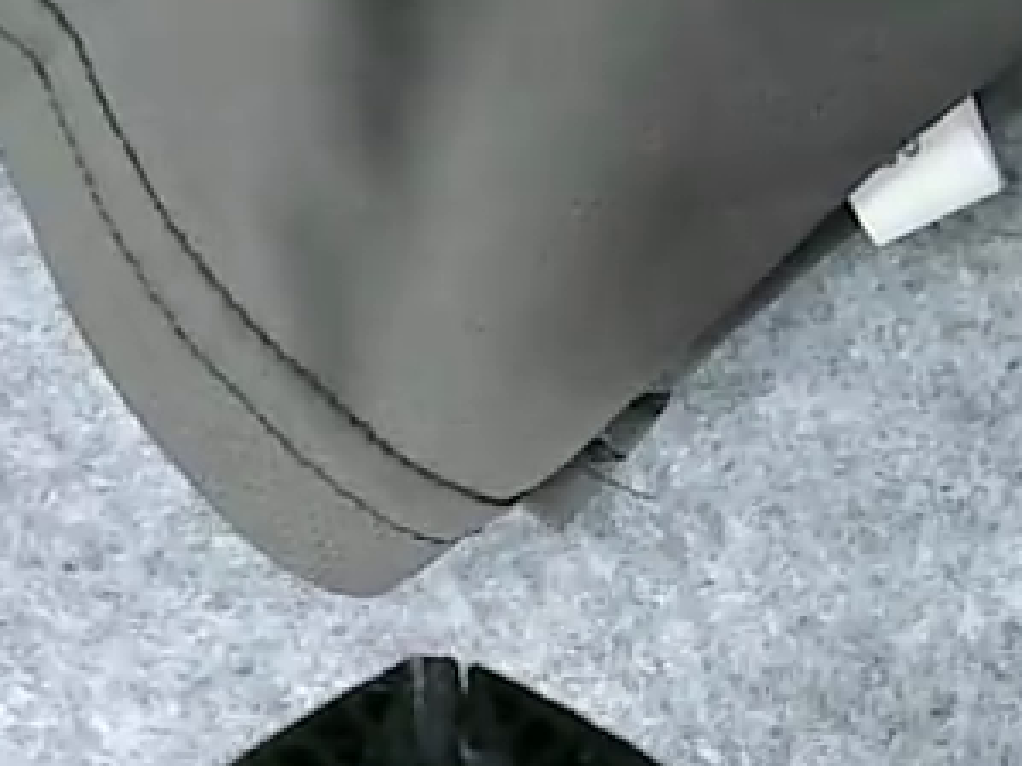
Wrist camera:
> How far does the white tag lie from the point of view of this shot in centimeters?
15.7 cm.
> Can you estimate how long the white tag is in centimeters?
1.5 cm.
> Find the distance between the olive shirt and the camera. In centimeters, please.
15.8 cm.
